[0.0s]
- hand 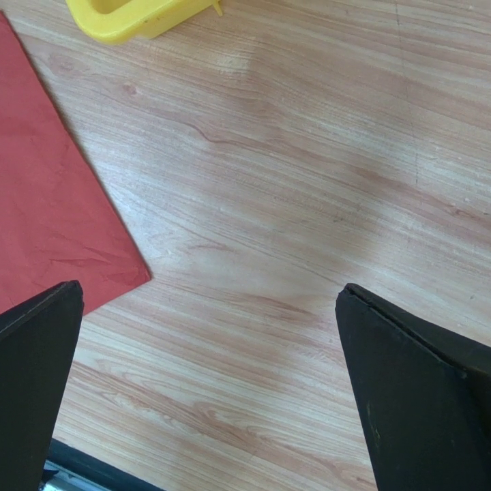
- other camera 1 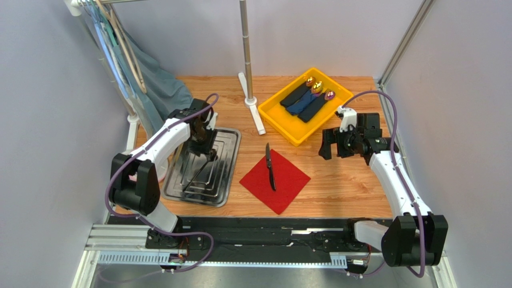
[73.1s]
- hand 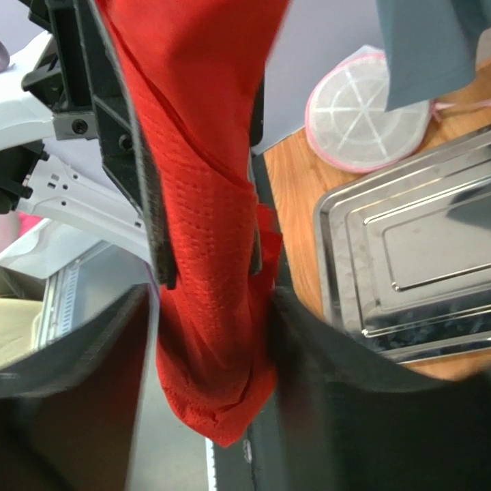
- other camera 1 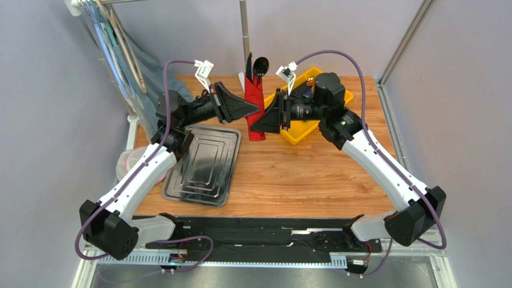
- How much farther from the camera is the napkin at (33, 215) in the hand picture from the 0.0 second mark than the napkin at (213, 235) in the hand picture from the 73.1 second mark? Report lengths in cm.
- 21.6 cm
